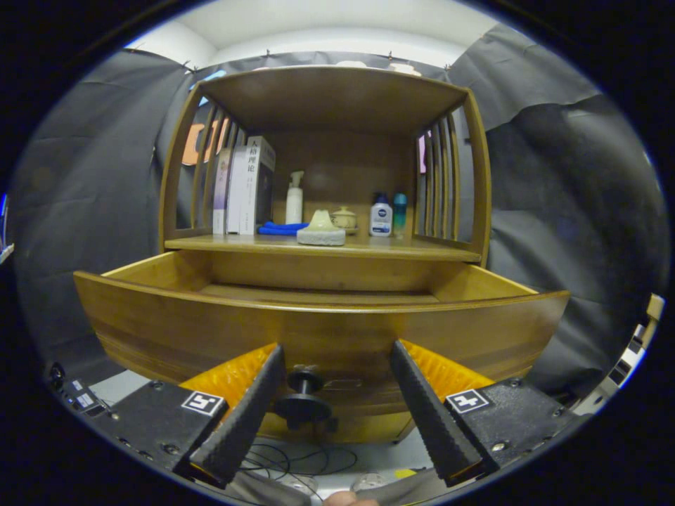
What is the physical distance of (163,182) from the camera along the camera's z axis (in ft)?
0.921

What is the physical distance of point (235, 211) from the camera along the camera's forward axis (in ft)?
1.559

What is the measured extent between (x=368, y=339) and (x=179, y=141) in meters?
0.452

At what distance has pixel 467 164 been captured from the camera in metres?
0.795

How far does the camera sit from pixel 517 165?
2.065 feet

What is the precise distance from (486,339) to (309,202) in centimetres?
59.2

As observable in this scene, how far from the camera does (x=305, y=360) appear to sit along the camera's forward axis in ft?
0.467

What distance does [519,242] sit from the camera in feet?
2.254

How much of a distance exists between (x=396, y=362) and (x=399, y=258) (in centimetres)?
20.2

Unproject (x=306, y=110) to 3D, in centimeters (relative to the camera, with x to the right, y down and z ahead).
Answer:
(-7.7, -41.2, 45.7)

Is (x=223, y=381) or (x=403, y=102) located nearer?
(x=223, y=381)

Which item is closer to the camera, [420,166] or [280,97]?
[280,97]

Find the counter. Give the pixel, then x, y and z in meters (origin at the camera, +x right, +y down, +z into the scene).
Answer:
(332, 246), at (-0.008, -0.011, 0.326)

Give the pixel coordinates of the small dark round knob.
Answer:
[304, 393]

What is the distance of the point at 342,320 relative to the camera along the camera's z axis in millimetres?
138

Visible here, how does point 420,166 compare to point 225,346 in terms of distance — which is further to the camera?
point 420,166

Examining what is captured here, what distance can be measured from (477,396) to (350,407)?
5.35 inches

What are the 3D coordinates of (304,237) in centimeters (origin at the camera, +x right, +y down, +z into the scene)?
(-4.8, -2.5, 32.4)

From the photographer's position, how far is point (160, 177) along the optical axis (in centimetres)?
86.6
